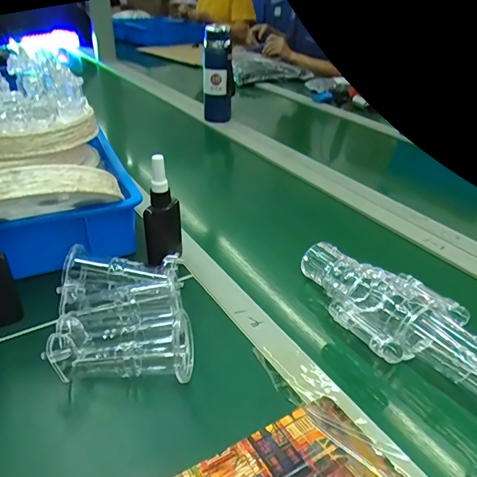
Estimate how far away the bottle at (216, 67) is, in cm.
114.3
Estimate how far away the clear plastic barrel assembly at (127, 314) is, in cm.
47.6
